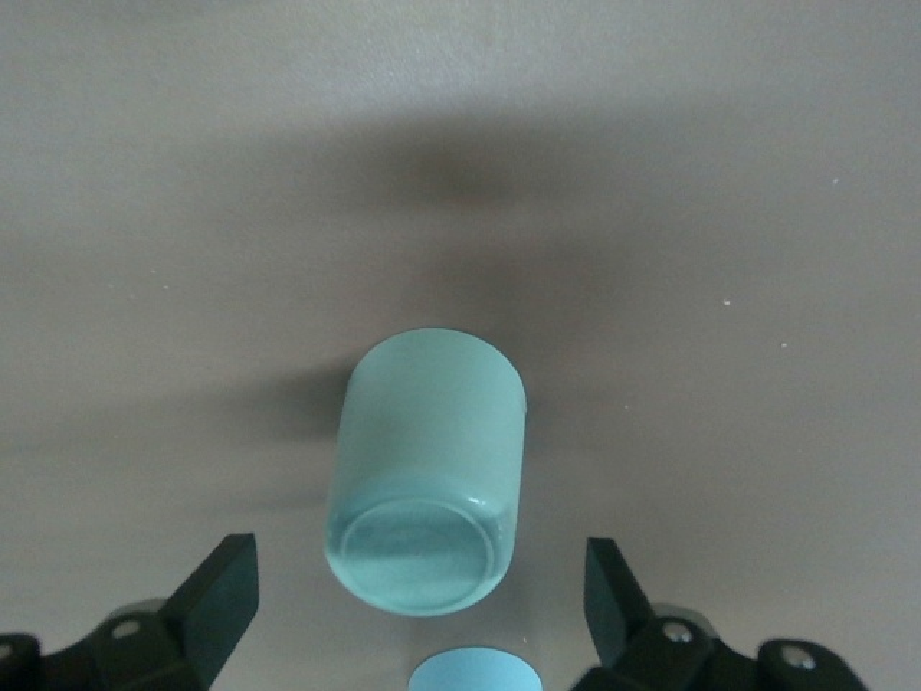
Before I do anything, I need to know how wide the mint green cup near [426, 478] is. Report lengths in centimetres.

Around 5.9 cm across.

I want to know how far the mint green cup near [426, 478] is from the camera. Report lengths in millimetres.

It's 153 mm away.

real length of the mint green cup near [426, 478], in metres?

0.102 m or so.

